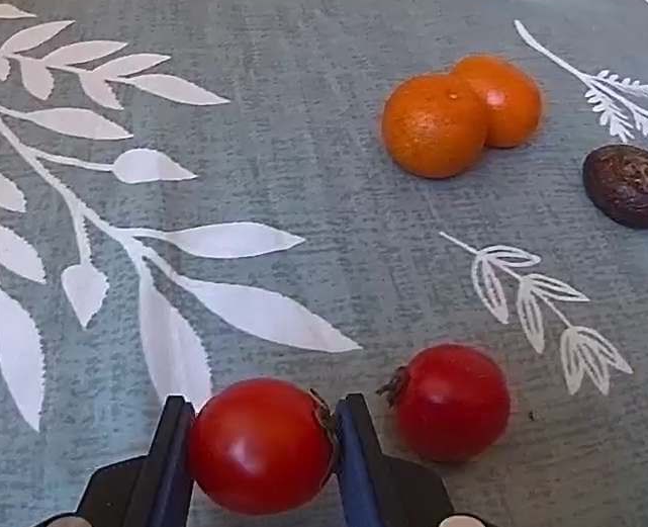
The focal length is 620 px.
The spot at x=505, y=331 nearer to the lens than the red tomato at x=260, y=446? No
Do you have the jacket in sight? No
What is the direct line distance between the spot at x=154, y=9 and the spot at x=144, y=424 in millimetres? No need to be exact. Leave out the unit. 221
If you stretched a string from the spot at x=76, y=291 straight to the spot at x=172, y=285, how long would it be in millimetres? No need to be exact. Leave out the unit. 28
